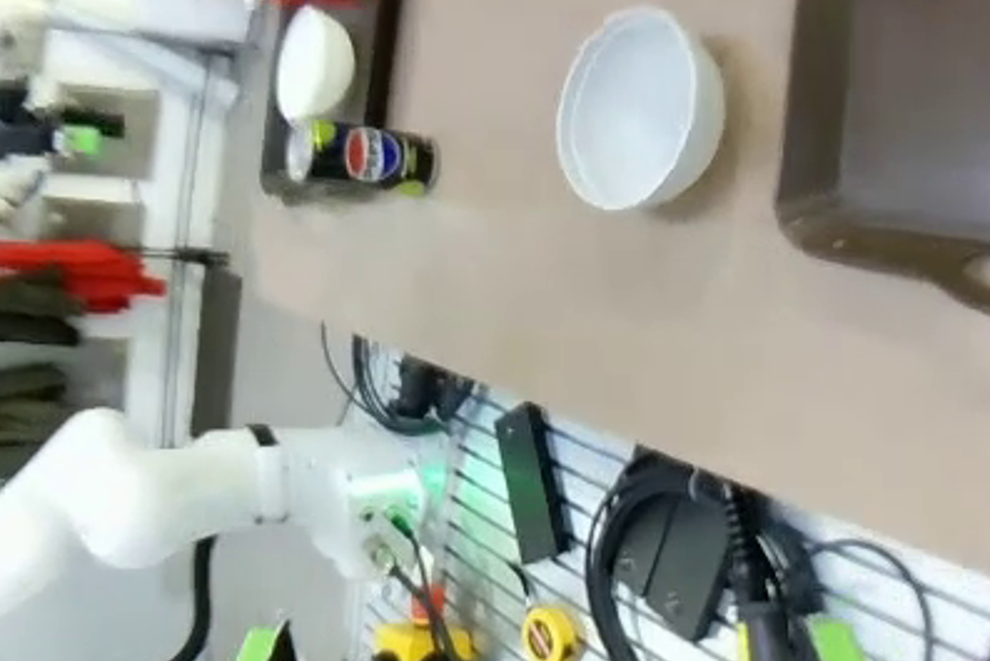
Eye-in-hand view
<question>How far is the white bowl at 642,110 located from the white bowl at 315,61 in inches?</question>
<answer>16.6 in</answer>
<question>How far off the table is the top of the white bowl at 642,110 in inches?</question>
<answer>2.0 in</answer>
